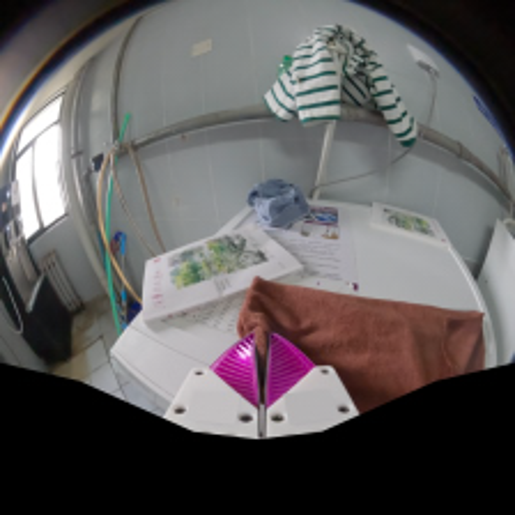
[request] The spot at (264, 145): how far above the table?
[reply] The spot at (264, 145) is 0.162 meters above the table.
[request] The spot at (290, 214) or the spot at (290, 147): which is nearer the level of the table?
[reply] The one that's lower is the spot at (290, 214).
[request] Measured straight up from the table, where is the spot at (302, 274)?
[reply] Relative to the table, the height of the spot at (302, 274) is 0.000 meters.
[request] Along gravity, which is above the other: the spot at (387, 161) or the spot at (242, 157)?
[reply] The one that's higher is the spot at (387, 161).
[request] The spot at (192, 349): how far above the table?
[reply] Measured up from the table, the spot at (192, 349) is at 0.000 meters.
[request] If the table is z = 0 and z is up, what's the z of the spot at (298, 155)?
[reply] The spot at (298, 155) is 0.129 meters above the table.
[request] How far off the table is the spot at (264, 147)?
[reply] Relative to the table, the height of the spot at (264, 147) is 0.155 meters.
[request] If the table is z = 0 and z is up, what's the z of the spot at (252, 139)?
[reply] Relative to the table, the height of the spot at (252, 139) is 0.184 meters.
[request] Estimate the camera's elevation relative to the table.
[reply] The camera is 0.190 meters above the table.
